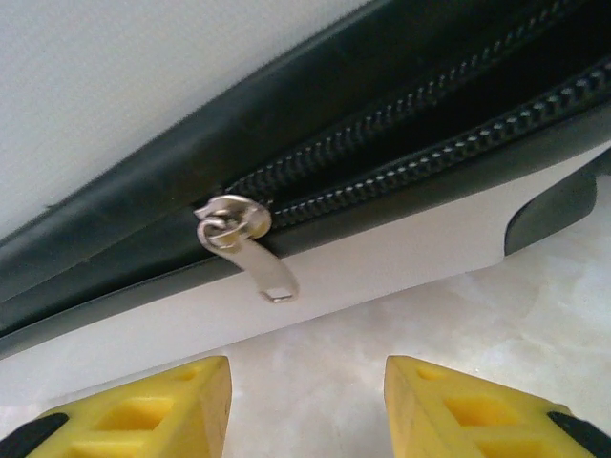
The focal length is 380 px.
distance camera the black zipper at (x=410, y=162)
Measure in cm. 6.7
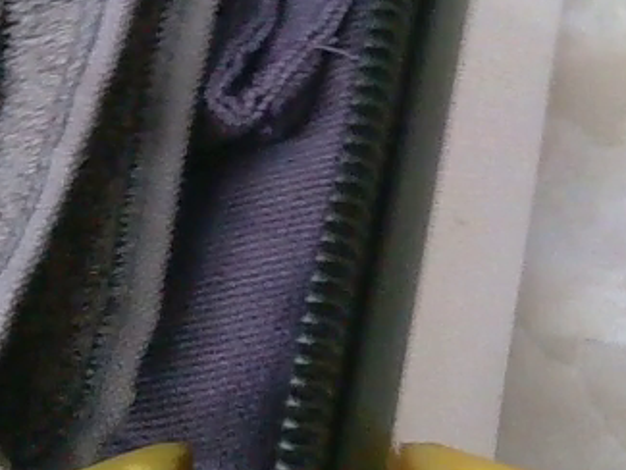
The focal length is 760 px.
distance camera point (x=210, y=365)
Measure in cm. 11.7
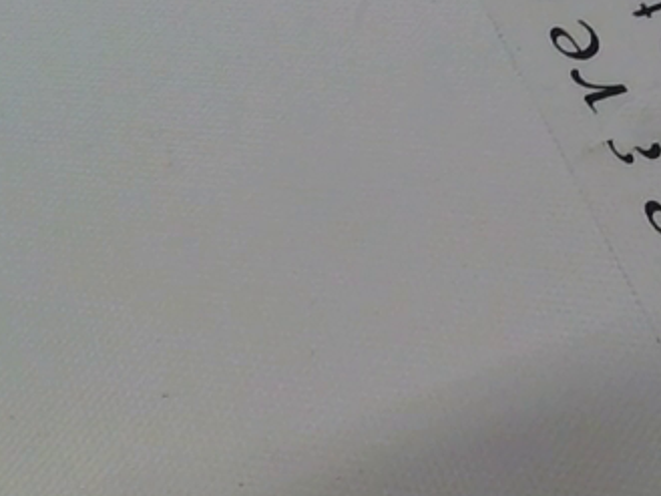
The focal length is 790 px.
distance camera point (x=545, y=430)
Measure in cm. 10.7
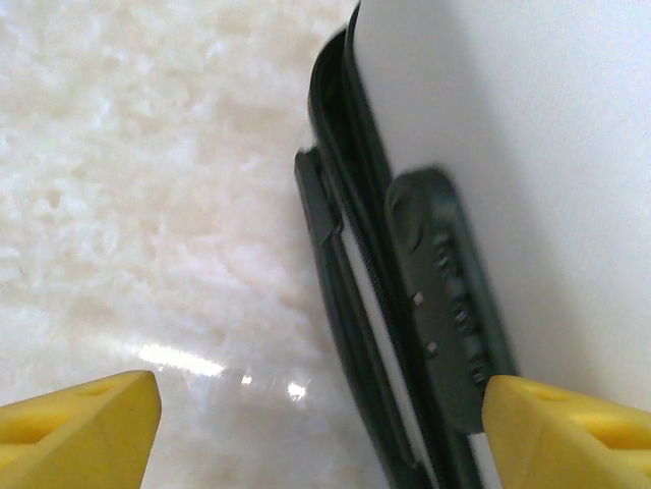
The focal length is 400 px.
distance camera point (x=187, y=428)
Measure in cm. 24.1
